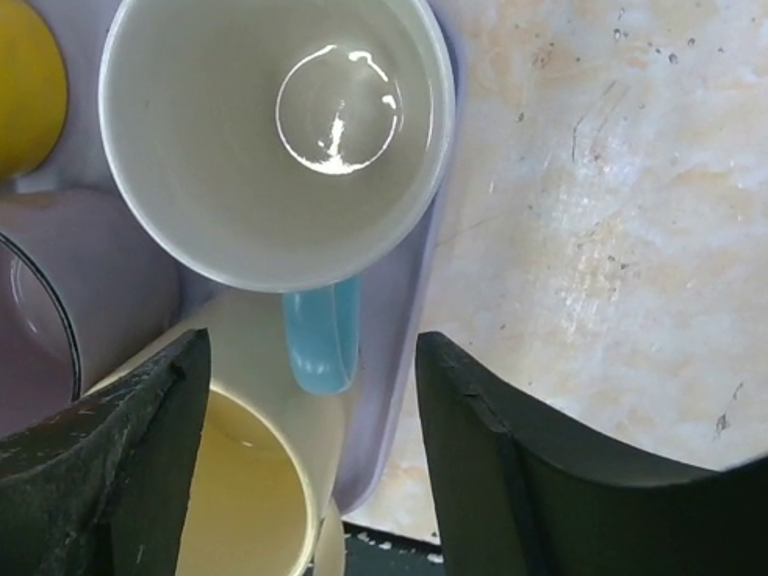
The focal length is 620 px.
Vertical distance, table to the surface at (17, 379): 0.04m
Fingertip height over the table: 0.10m
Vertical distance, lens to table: 0.24m
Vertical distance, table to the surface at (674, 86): 0.00m
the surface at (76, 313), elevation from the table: 0.08m
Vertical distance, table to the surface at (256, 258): 0.10m
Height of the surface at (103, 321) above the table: 0.07m
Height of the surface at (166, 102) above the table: 0.09m
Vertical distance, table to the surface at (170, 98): 0.09m
